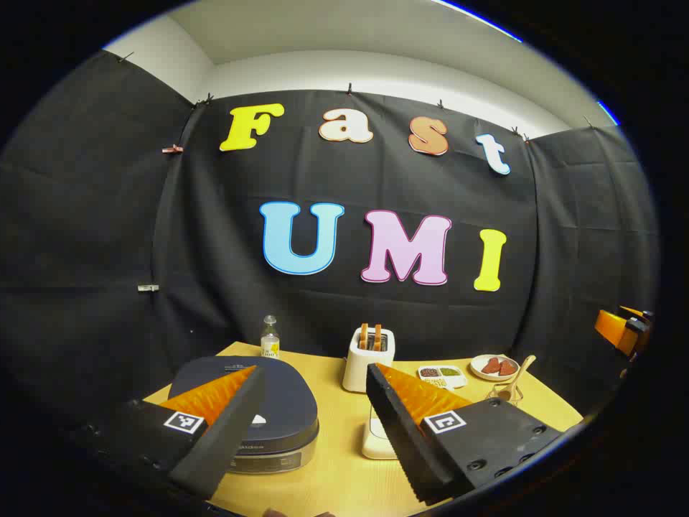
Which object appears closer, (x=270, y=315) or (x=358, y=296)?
(x=270, y=315)

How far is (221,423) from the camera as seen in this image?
0.063m

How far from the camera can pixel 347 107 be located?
2.904ft

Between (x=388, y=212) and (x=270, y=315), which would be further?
(x=388, y=212)

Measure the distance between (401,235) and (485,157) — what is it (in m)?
0.697

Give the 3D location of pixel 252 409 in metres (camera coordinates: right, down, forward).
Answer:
(-0.050, 0.101, 0.098)

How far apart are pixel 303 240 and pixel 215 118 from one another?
882 mm

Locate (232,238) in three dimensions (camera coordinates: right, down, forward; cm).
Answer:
(-42.9, -8.9, 80.3)

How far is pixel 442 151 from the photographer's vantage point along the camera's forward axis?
87.6 centimetres

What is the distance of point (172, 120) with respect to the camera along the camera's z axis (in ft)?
2.205

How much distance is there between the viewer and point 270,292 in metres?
0.806

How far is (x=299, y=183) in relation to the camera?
83.9 centimetres

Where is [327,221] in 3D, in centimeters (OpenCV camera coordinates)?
(-6.1, -15.6, 84.0)

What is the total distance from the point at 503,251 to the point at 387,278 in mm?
557

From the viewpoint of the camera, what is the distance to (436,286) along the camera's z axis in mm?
839

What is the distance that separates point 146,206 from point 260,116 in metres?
0.697

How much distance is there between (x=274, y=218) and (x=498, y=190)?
1031mm

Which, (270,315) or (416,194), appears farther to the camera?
(416,194)

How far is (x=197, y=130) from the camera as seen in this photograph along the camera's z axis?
2.634 feet

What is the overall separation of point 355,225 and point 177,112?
1.117 meters

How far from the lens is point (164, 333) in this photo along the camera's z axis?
71.2 cm
